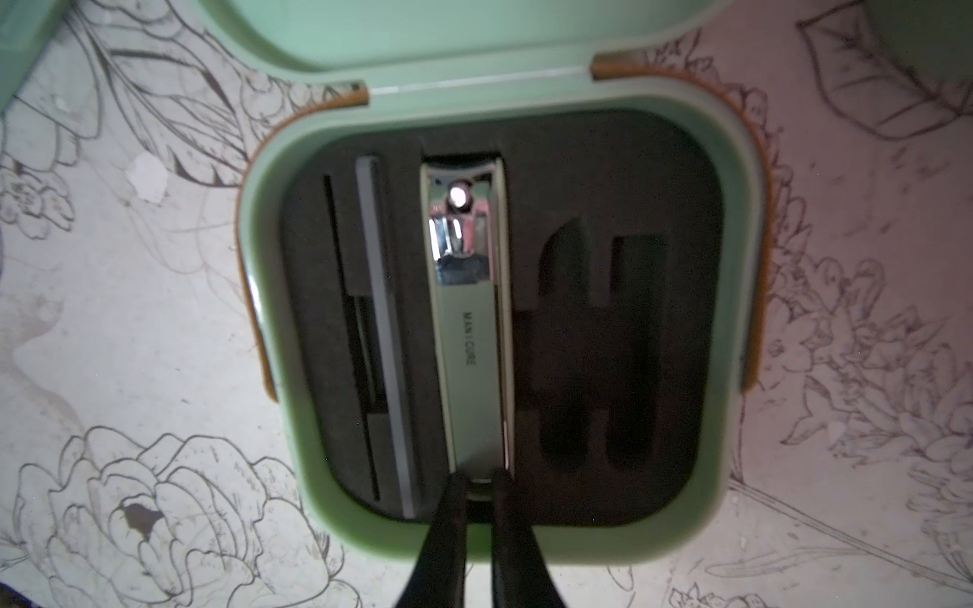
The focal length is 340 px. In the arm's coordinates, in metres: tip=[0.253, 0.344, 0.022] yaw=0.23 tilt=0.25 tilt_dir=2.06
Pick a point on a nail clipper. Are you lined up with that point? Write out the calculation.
Nail clipper: pixel (468, 326)
Where the gripper would land: (481, 491)
Error right in the picture: about -0.003 m
Error up in the picture: about 0.046 m
Picture right, in the arm's axes = (cos(yaw), sin(yaw)) = (cos(0.23), sin(0.23)) = (0.974, 0.228)
Picture up, in the arm's axes = (-sin(yaw), cos(yaw)) = (-0.228, 0.974)
Move = error right * picture right + error up * picture up = -0.003 * (0.974, 0.228) + 0.046 * (-0.228, 0.974) = (-0.013, 0.044) m
New position = tip + move = (0.253, 0.344) + (-0.013, 0.044) = (0.240, 0.388) m
Distance to move = sqrt((-0.013)^2 + 0.044^2) = 0.046 m
Lined up (within 0.02 m)? 0.046 >= 0.02, so no
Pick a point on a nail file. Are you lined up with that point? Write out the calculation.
Nail file: pixel (383, 337)
Where the gripper would land: (481, 491)
Error right in the picture: about -0.024 m
Error up in the picture: about 0.043 m
Picture right, in the arm's axes = (cos(yaw), sin(yaw)) = (cos(0.23), sin(0.23)) = (0.974, 0.228)
Picture up, in the arm's axes = (-sin(yaw), cos(yaw)) = (-0.228, 0.974)
Move = error right * picture right + error up * picture up = -0.024 * (0.974, 0.228) + 0.043 * (-0.228, 0.974) = (-0.033, 0.036) m
New position = tip + move = (0.253, 0.344) + (-0.033, 0.036) = (0.220, 0.380) m
Distance to move = sqrt((-0.033)^2 + 0.036^2) = 0.049 m
Lined up (within 0.02 m)? 0.049 >= 0.02, so no
